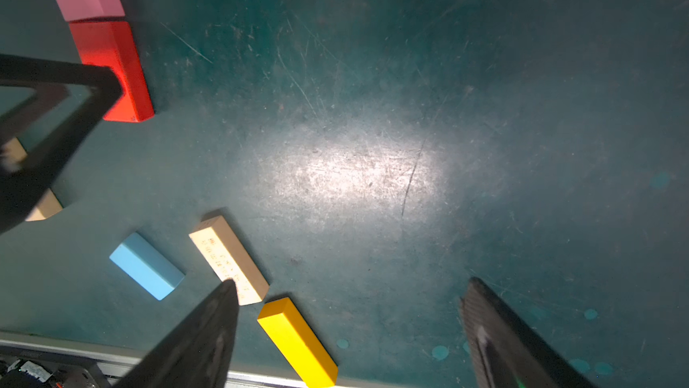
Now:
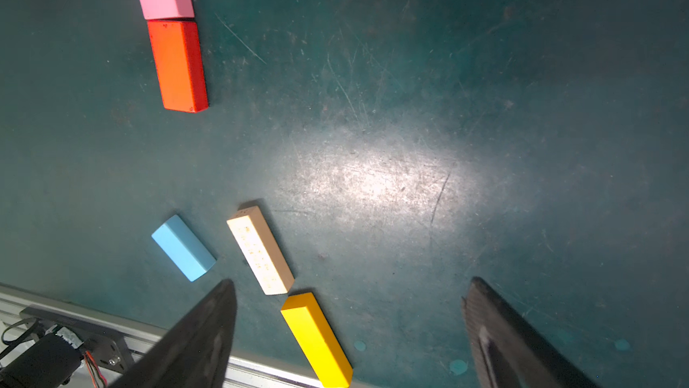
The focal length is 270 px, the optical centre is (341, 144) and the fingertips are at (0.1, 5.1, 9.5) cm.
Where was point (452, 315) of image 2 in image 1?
[430, 304]
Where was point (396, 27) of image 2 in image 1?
[347, 14]
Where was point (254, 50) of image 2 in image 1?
[197, 49]
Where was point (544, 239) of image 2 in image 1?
[512, 222]
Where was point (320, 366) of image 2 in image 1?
[303, 367]
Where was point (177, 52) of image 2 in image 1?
[110, 56]
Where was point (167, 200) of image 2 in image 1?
[123, 218]
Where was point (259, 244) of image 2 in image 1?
[226, 255]
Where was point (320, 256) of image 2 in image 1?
[292, 260]
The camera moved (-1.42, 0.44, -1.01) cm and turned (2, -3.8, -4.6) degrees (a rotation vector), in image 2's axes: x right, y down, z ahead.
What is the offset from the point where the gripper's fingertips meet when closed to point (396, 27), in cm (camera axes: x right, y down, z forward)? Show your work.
Match in image 1: (347, 14)
Lens distortion: small
Without the rotation = (347, 14) rotated by (-2, 3.8, 4.6) degrees = (375, 26)
Parallax in x = 375 - 396 = -21 px
Pixels from centre = 375 - 341 = 34 px
Depth = (focal length * move right - pixels from centre * move ahead) / parallax = (270 * (-1.42) - 34 * (-1.01)) / (-21) = (-383.4 - (-34.34)) / (-21) = -349.06 / (-21) = 16.6 cm
Right of the camera: about 3.3 cm
Down from the camera: about -6.7 cm
Offset = (right, down, depth) - fingertips = (3.3, -6.7, 16.6) - (0.1, 5.1, 9.5) = (3.2, -11.8, 7.1) cm
Between the fingers? no
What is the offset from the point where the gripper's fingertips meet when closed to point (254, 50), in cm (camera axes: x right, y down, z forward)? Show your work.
Match in image 1: (197, 49)
Lens distortion: small
Without the rotation = (197, 49) rotated by (-2, 3.8, 4.6) degrees = (228, 52)
Parallax in x = 228 - 254 = -26 px
Pixels from centre = 228 - 341 = -113 px
Depth = (focal length * move right - pixels from centre * move ahead) / parallax = (270 * (-1.42) - (-113) * (-1.01)) / (-26) = (-383.4 - 114.13) / (-26) = -497.53 / (-26) = 19.1 cm
Right of the camera: about -6.2 cm
Down from the camera: about -6.2 cm
Offset = (right, down, depth) - fingertips = (-6.2, -6.2, 19.1) - (0.1, 5.1, 9.5) = (-6.3, -11.3, 9.6) cm
Between the fingers? no
